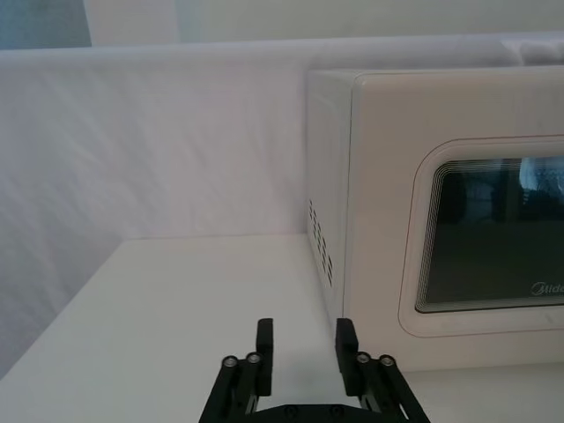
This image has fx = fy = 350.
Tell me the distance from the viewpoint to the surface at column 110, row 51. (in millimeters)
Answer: 462 millimeters
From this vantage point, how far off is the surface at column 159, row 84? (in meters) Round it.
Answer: 0.48 meters
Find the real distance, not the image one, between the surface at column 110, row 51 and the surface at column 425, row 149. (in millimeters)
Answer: 439 millimeters
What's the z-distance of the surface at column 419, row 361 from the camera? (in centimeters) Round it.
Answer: 30 centimeters
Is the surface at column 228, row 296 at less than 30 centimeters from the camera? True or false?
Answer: False
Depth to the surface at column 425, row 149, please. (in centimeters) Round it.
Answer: 22 centimeters
